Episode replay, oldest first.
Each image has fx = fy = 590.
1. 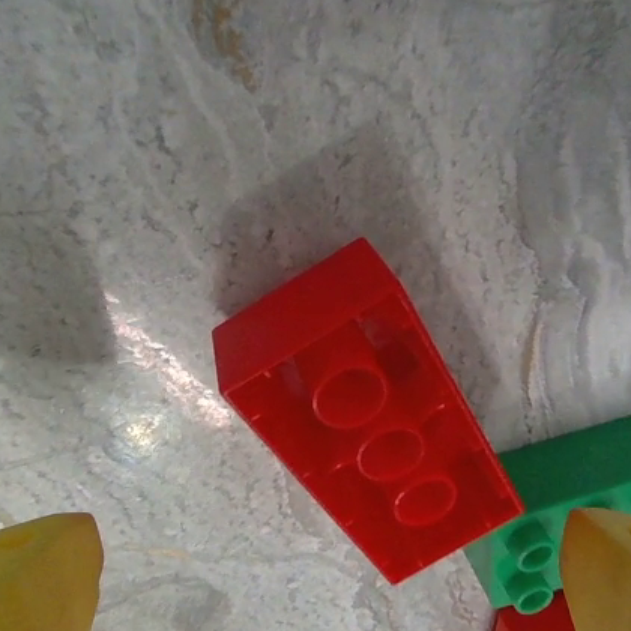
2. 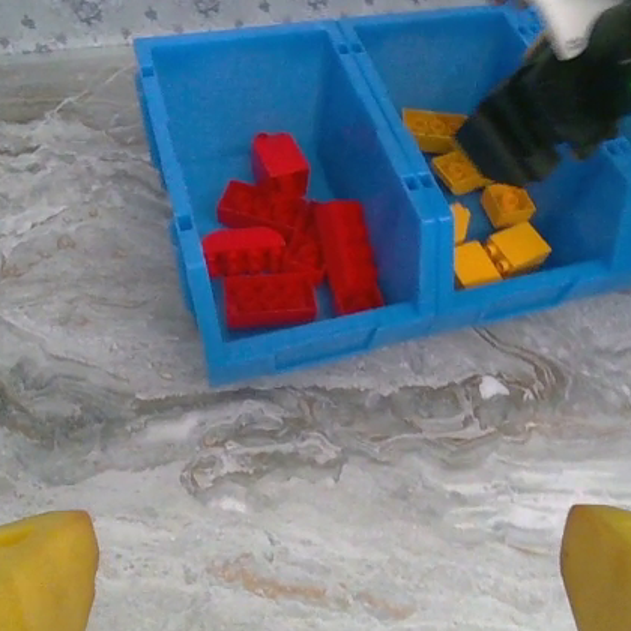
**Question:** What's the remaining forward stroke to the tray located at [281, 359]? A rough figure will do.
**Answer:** Estimated 0.26 m.

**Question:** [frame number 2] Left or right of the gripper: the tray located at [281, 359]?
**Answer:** Left.

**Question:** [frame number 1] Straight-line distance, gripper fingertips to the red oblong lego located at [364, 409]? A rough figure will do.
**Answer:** 0.02 m.

